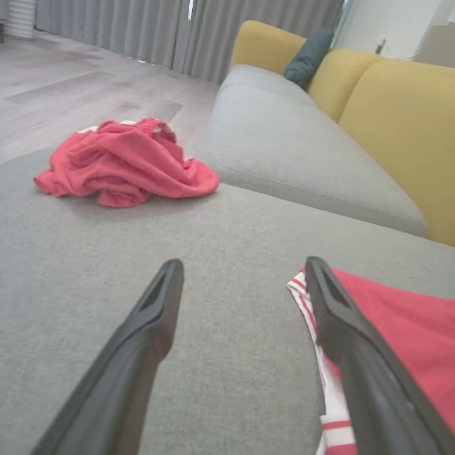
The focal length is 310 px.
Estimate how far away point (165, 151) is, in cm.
33.9
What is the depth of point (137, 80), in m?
2.500
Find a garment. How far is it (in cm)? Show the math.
Location: (119, 162)
Edge pixels: (121, 123), (128, 206)
Span in the image = sqrt((128 - 121)**2 + (206 - 123)**2) = 83 px
Actual span ~ 8.4 cm
Depth = focal length * actual span / span in the image = 310 * 8.4 / 83 = 31.4 cm
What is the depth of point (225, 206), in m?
0.391
